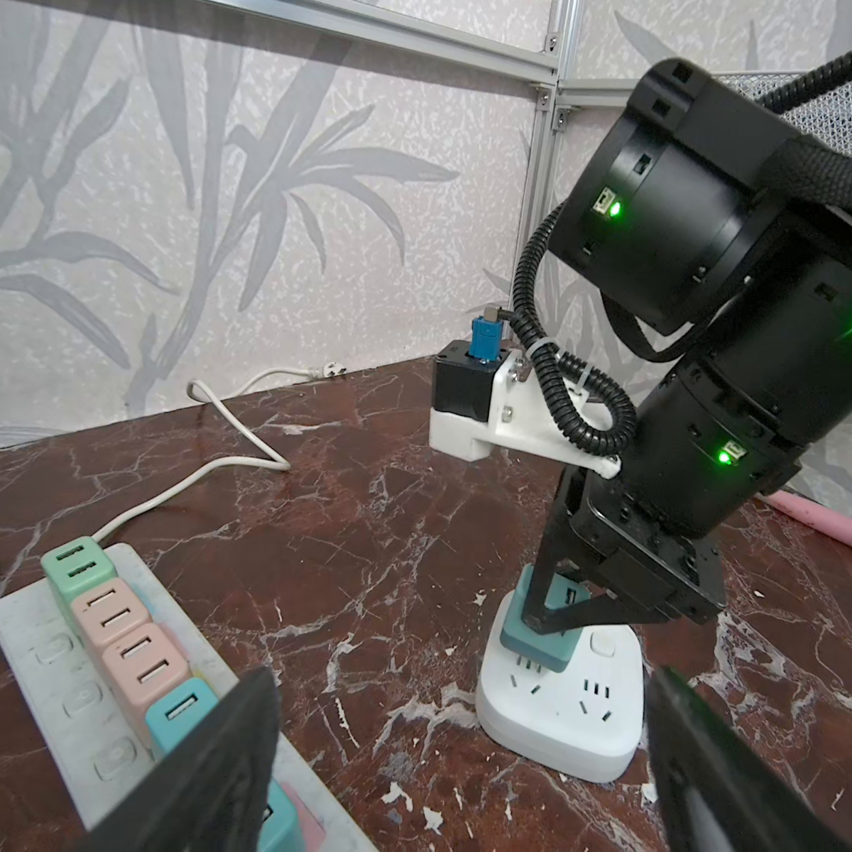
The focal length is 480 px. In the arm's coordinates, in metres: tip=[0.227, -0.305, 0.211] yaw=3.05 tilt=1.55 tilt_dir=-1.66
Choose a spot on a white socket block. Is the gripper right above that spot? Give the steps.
White socket block: at (567, 717)
Going straight down, the gripper lands: below the image
Gap right in the image: about 0.082 m
Gap up in the image: about 0.109 m
Image right, in the arm's axes = (cos(yaw), sin(yaw)) = (cos(3.05), sin(3.05)) = (-0.996, 0.091)
Image up, in the arm's axes = (-sin(yaw), cos(yaw)) = (-0.091, -0.996)
Move = gap right * image right + gap up * image up = 0.082 * (-0.996, 0.091) + 0.109 * (-0.091, -0.996) = (-0.092, -0.101) m
New position = tip + move = (0.227, -0.305) + (-0.092, -0.101) = (0.135, -0.406) m
Length of the move = sqrt((-0.092)^2 + (-0.101)^2) = 0.137 m
Lined up (within 0.02 m)? 0.137 >= 0.02, so no
